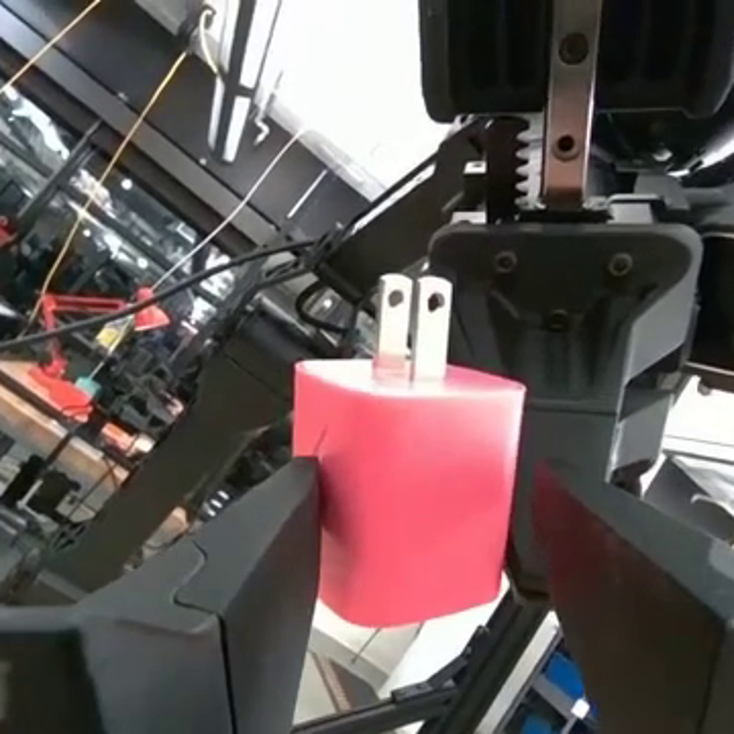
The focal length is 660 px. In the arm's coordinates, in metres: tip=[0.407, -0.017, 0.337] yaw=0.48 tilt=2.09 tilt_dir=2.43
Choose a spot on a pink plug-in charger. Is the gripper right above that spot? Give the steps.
Pink plug-in charger: pixel (408, 490)
Going straight down, the gripper lands at: (436, 488)
Gap right in the image ≈ -0.004 m
Gap up in the image ≈ -0.007 m
Image right, in the arm's axes = (cos(yaw), sin(yaw)) = (cos(0.48), sin(0.48)) = (0.887, 0.462)
Image up, in the arm's axes = (-sin(yaw), cos(yaw)) = (-0.462, 0.887)
Move = gap right × image right + gap up × image up = -0.004 × (0.887, 0.462) + (-0.007) × (-0.462, 0.887) = (0.000, -0.008) m
Goal = tip + move = (0.407, -0.017) + (0.000, -0.008) = (0.407, -0.025) m
Length of the move = √(0.000² + (-0.008)²) = 0.008 m
Lined up (within 0.02 m)? 0.008 < 0.02, so yes
